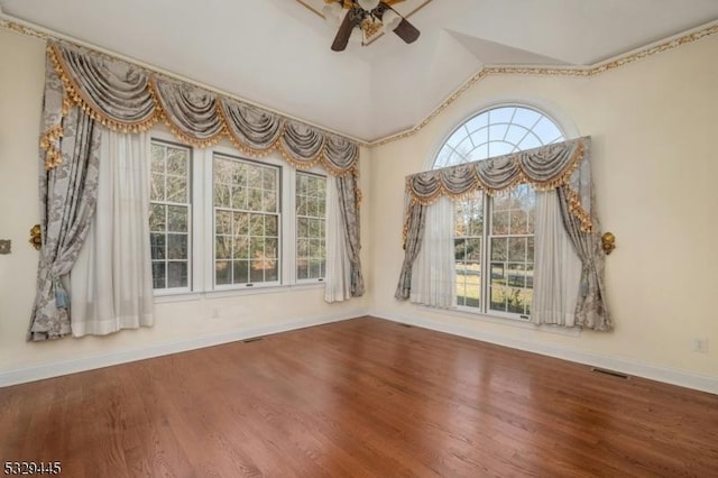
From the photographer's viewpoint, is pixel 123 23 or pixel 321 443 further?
pixel 123 23

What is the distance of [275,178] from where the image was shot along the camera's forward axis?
15.0ft

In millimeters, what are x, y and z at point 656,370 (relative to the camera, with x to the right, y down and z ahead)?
(2904, 1285, 2955)

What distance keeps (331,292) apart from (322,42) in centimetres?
362

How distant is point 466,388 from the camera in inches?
108

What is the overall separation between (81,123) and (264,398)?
3110mm

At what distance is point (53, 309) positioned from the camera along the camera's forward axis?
2.77m

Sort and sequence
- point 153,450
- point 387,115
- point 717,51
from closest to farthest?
point 153,450, point 717,51, point 387,115

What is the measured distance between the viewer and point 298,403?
2.46 metres

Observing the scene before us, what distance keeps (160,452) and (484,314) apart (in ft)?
12.3

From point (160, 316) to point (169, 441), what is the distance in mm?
1888

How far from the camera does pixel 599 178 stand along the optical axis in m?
3.30

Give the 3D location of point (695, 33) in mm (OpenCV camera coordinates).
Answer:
(3102, -1901, 2799)

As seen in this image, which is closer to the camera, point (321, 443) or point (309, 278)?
point (321, 443)

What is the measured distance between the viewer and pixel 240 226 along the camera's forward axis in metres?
4.17

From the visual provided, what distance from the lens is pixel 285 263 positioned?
461 cm

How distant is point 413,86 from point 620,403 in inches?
170

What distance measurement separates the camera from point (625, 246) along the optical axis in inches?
124

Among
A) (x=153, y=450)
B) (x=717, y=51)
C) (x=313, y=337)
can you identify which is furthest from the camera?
(x=313, y=337)

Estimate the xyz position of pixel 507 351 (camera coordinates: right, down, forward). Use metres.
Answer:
(1.83, 1.39, 3.74)

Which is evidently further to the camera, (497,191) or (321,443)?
(497,191)

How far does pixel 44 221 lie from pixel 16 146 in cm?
71

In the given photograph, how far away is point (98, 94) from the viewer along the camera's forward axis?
296cm
